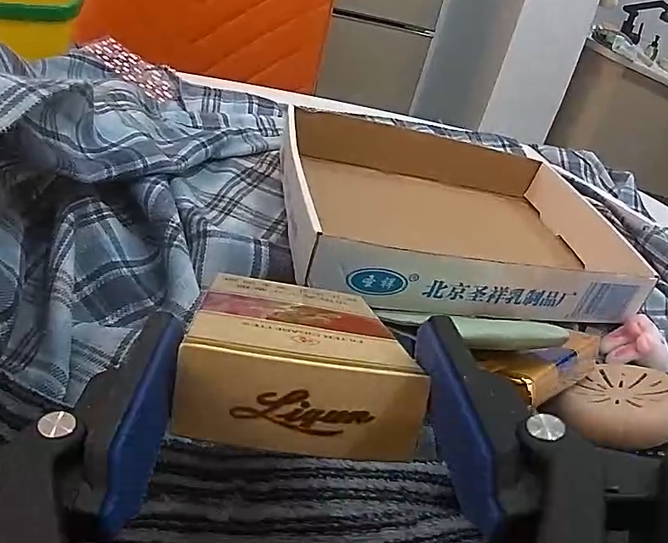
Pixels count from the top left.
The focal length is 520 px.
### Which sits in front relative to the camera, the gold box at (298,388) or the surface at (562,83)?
The gold box at (298,388).

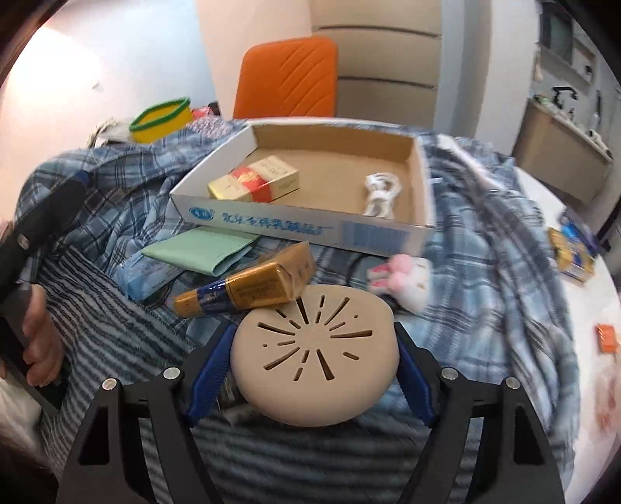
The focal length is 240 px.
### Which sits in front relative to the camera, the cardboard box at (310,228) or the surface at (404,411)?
The surface at (404,411).

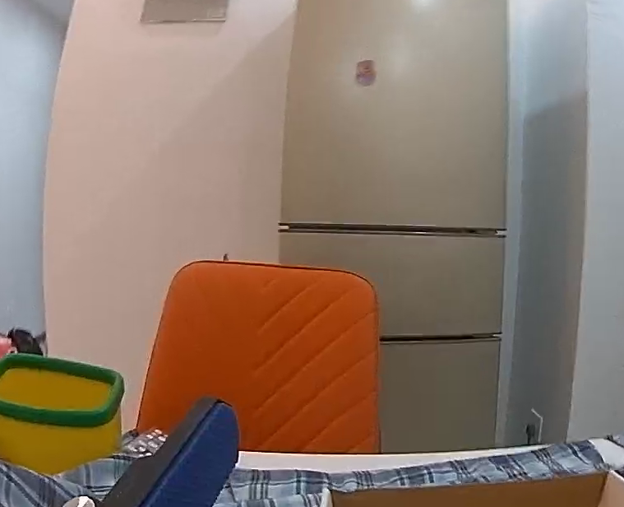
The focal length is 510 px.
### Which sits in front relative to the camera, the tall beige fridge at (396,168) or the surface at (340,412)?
The surface at (340,412).

